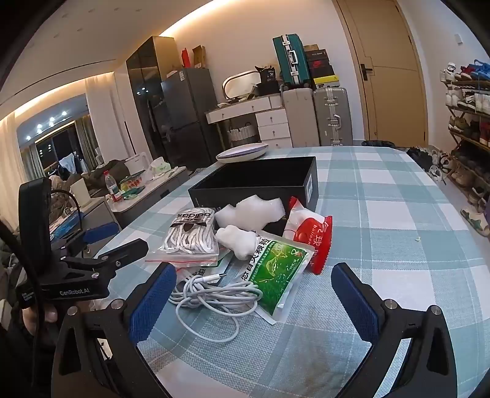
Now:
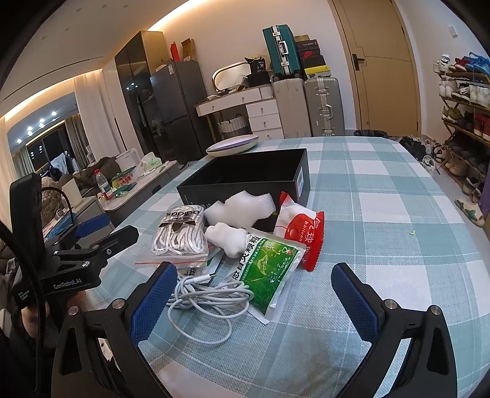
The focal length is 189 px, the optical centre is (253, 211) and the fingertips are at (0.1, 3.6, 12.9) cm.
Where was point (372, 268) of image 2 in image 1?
[378, 273]
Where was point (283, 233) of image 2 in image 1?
[292, 236]
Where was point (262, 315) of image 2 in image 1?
[270, 316]
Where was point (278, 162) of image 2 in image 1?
[288, 168]
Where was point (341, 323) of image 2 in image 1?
[347, 325]
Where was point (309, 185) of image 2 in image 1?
[317, 193]
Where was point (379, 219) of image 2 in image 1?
[385, 226]
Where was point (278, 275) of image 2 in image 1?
[286, 276]
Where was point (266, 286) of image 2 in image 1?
[275, 287]
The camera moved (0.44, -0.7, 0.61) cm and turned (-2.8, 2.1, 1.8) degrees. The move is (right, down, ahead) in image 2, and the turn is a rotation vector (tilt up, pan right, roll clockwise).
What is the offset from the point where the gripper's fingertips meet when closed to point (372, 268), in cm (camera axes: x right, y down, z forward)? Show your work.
Match in image 1: (378, 273)
Lens distortion: too large to triangulate
Depth ≈ 17.8 cm
Right of the camera ≈ 13.6 cm
Down from the camera ≈ 6.6 cm
Offset = (right, down, depth) − fingertips = (13.6, 6.6, 17.8) − (0.1, 3.6, 12.9) = (13.5, 3.0, 4.9) cm
Would closing now pinch that exact spot? no
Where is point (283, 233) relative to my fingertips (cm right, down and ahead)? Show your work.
Match in image 1: (292, 236)
Lens distortion: small
Without the rotation = (292, 236) rotated by (2.8, -2.1, -1.8) degrees = (285, 225)
Disparity in y = 225 − 233 = -8 px, too small to triangulate
Depth ≈ 22.1 cm
Right of the camera = (x − centre x) × depth / focal length = (283 − 253) × 22.1 / 189 = 3.5 cm
Down from the camera = (y − centre y) × depth / focal length = (233 − 211) × 22.1 / 189 = 2.6 cm
Offset = (right, down, depth) − fingertips = (3.5, 2.6, 22.1) − (0.1, 3.6, 12.9) = (3.4, -1.0, 9.2) cm
Would closing now pinch that exact spot? no
